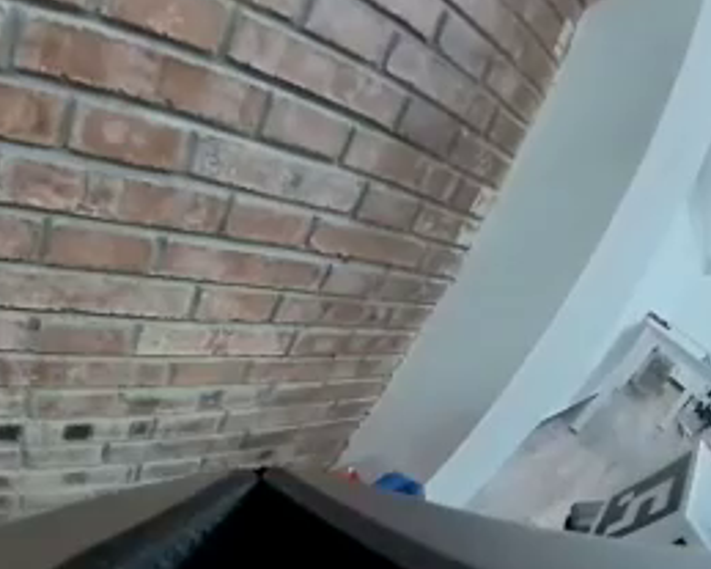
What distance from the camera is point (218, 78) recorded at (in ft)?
1.150

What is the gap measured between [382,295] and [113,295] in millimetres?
428

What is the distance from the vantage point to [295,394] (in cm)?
71.5

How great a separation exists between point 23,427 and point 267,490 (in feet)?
1.757

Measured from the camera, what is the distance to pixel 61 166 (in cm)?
30.2

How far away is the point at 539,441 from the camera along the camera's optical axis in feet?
7.763

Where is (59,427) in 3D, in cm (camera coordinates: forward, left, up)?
(45.3, 39.0, -20.1)

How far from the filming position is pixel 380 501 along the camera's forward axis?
0.091 metres

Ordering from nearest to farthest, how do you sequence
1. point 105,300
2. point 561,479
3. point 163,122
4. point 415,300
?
point 163,122, point 105,300, point 415,300, point 561,479

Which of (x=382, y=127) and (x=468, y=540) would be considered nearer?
(x=468, y=540)

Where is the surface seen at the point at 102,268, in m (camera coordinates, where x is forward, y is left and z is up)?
(0.380, 0.262, 0.016)

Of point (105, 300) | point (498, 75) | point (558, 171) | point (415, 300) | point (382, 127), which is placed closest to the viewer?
point (105, 300)

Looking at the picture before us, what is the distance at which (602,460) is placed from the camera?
2.434m

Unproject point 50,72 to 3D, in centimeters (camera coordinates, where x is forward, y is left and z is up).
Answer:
(25.7, 24.2, 17.7)

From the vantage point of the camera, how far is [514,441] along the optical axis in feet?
3.298

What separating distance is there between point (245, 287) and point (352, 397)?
0.419 m

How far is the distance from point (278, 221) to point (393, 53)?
24.2 centimetres

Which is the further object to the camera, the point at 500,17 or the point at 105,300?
the point at 500,17

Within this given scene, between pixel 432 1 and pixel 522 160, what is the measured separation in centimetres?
35.4

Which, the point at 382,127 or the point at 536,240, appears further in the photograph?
the point at 536,240

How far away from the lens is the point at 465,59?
526 mm

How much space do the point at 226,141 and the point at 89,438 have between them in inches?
18.00

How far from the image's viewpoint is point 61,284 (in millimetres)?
359
